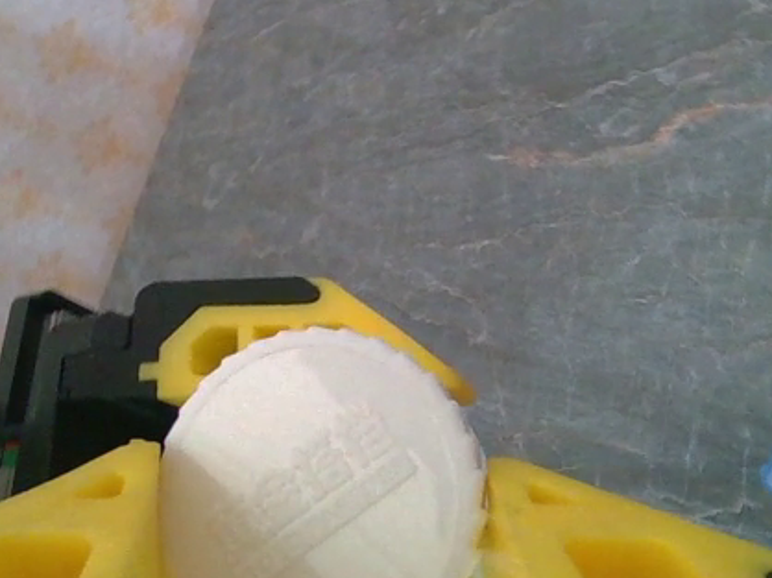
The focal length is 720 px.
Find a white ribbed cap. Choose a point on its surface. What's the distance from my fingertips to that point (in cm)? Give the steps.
Where the fingertips would meet: pixel (335, 494), depth ≈ 9.3 cm
White ribbed cap: pixel (322, 497), depth ≈ 8.5 cm
Ahead = object depth - fingertip depth = 8.5 - 9.3 = -0.8 cm
Right of the fingertips ≈ -0.2 cm
Down from the fingertips ≈ -0.3 cm
Distance = √(ahead² + right² + down²) = √((-0.8)² + (-0.2)² + (-0.3)²) = 0.9 cm
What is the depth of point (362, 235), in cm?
46.5
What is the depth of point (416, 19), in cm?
47.5
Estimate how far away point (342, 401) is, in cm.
8.8
